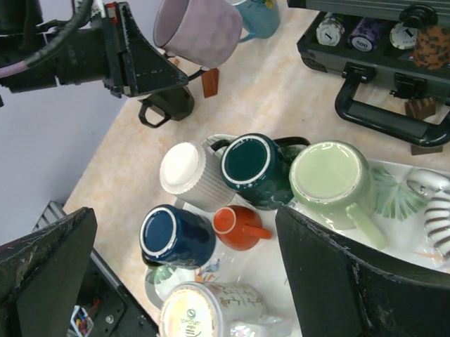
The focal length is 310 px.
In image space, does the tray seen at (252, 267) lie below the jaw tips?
Yes.
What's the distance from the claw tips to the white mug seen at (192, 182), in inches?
10.8 in from the fingertips.
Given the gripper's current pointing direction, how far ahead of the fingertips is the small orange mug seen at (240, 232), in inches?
Around 4.7 in to go.
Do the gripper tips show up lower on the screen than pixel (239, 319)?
No.
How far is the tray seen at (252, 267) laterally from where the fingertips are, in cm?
8.6 cm right, roughly.
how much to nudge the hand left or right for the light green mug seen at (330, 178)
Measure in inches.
Estimate: 5.9 in right.
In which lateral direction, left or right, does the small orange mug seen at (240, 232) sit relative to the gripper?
Right.
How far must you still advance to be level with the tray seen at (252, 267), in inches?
That'd be 3.6 in.
